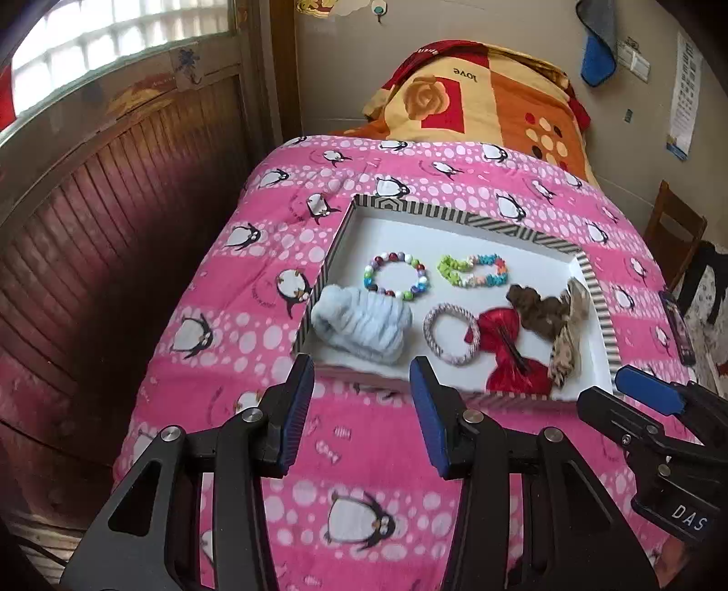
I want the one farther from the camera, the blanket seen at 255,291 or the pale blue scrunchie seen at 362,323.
The blanket.
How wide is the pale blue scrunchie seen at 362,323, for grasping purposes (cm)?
7.9 cm.
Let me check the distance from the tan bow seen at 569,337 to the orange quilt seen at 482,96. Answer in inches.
21.0 in.
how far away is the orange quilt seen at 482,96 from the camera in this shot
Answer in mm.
452 mm.
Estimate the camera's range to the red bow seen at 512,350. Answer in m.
0.227 m.
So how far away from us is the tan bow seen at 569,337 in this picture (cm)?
22.3 cm.
